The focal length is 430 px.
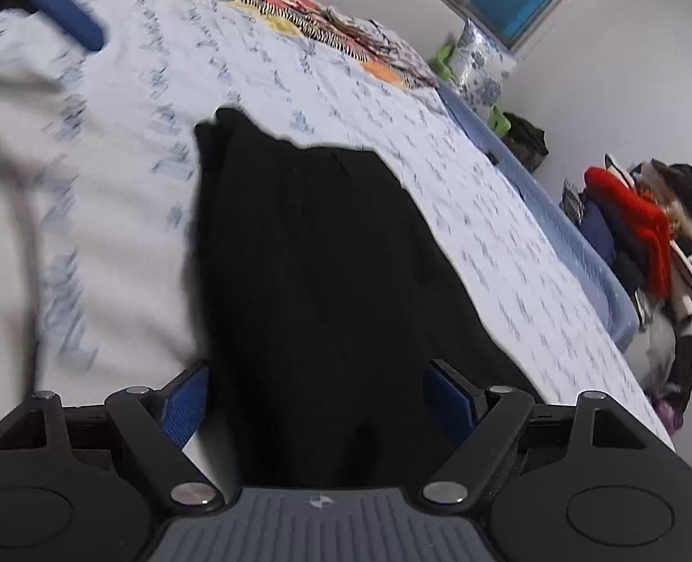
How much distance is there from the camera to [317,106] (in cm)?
42.4

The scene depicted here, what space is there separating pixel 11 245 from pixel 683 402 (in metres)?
2.487

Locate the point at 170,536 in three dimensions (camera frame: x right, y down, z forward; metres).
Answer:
(-0.023, 0.035, 0.047)

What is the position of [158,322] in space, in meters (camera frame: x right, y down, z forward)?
(-0.072, 0.016, 0.155)

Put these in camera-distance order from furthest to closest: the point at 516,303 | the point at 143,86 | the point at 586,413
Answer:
the point at 516,303, the point at 143,86, the point at 586,413

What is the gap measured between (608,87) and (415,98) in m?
2.482

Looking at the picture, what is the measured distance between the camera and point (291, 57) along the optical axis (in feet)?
1.664

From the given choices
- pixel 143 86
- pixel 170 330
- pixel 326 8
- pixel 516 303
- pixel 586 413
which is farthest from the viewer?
pixel 326 8

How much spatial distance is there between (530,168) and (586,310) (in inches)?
94.00

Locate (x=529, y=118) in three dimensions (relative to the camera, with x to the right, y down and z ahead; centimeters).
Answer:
(135.8, -117.0, 278.9)

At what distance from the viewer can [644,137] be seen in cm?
213.0

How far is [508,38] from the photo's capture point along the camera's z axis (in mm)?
2342

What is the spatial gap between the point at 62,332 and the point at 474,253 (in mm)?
381

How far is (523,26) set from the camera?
2.301 meters

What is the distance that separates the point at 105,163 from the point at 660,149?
287.0 centimetres

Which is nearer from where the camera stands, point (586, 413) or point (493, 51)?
point (586, 413)

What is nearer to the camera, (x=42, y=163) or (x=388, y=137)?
(x=42, y=163)

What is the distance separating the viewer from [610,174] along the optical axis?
1.805 metres

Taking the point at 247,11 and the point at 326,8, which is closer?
the point at 247,11

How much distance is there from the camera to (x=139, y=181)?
193mm

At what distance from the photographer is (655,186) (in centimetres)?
173.1

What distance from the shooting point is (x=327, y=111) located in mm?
437

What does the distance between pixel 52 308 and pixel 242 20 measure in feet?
1.811
